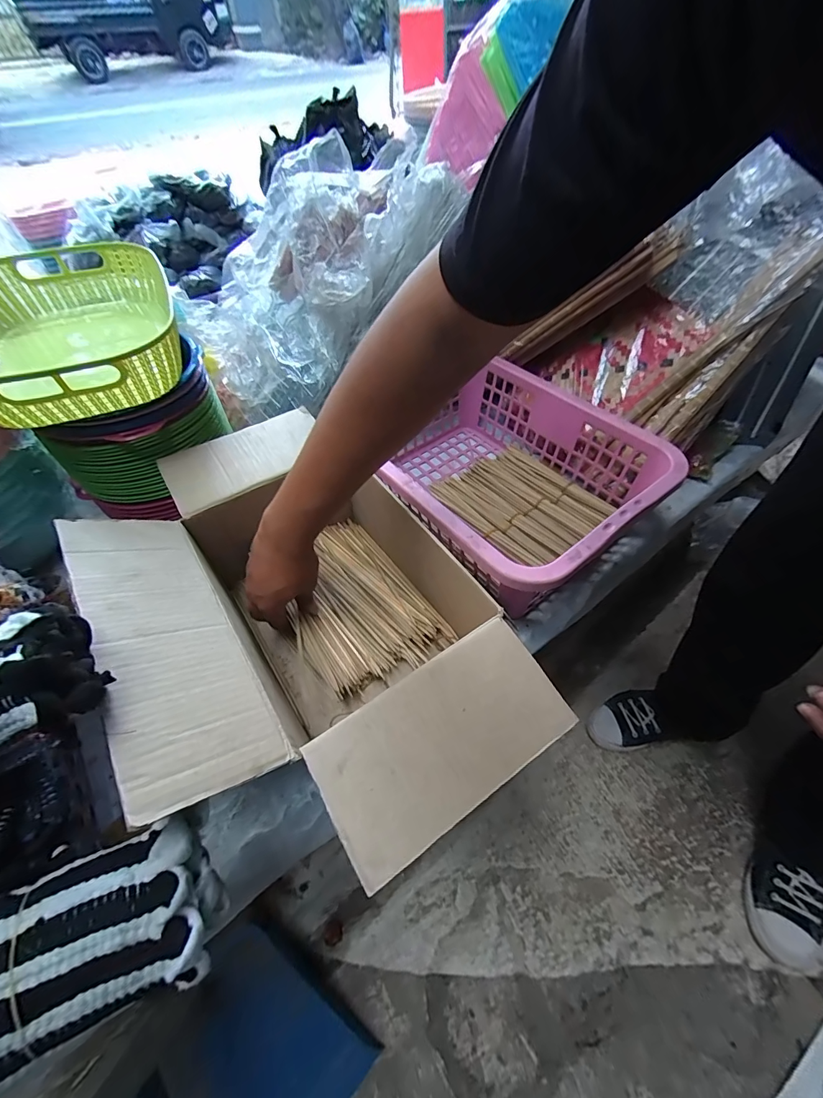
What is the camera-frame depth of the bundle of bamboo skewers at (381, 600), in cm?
52.2
